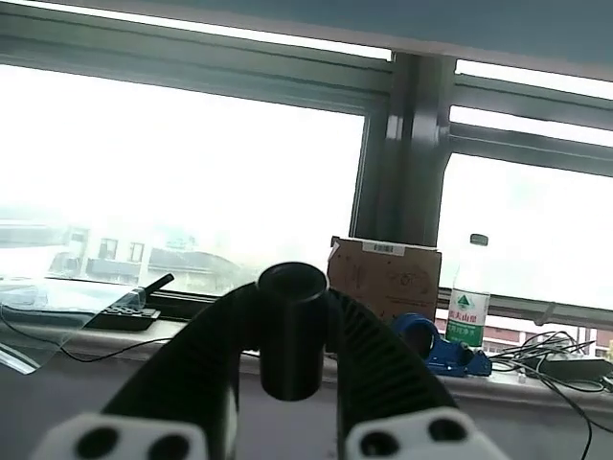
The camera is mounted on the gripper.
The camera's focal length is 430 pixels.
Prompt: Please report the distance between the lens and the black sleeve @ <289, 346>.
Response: 4.9 inches

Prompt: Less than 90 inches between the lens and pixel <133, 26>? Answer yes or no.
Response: Yes

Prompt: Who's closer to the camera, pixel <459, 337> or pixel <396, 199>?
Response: Pixel <459, 337>

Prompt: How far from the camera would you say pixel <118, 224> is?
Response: 36.2 inches

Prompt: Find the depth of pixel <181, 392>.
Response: 3.4 inches

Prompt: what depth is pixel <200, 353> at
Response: 3.9 inches

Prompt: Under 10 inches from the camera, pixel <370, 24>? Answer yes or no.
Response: No

